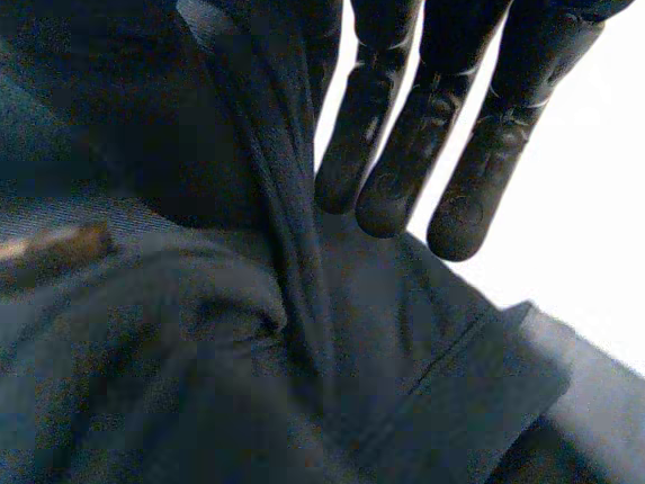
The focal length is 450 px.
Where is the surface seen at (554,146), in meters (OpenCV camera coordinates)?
(0.301, -0.124, 0.577)

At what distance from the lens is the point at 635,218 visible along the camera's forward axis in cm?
53.2

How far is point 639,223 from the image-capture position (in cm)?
53.0

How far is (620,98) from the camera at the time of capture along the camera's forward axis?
0.51 m

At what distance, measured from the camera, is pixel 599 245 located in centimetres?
51.0

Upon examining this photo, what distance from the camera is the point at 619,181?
53.4 centimetres

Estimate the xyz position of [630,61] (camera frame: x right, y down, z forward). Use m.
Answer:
(0.346, -0.203, 0.498)

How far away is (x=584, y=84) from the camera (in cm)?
53.5

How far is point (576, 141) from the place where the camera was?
557 millimetres

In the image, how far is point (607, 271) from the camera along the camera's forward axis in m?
0.48

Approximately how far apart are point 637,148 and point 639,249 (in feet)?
0.39

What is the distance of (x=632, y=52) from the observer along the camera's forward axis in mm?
496

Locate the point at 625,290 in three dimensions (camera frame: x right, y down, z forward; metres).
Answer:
(0.312, 0.051, 0.455)
